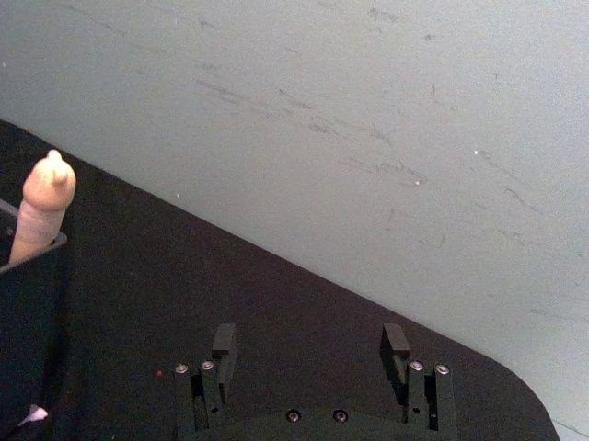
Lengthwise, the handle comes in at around 46 millimeters.
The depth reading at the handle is 143 millimeters.
